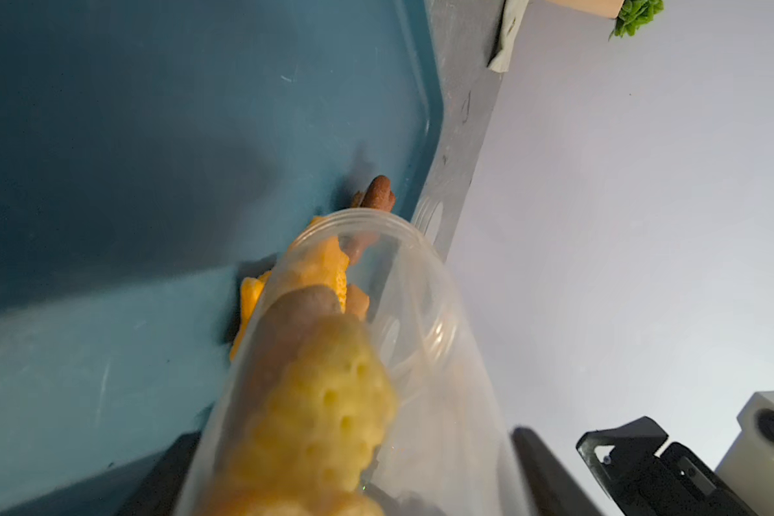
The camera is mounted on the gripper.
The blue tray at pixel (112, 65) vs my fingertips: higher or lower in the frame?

higher

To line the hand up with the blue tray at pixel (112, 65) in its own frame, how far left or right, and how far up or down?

left 5.0 cm, then up 7.2 cm

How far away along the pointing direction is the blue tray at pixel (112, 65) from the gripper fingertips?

~3.4 cm

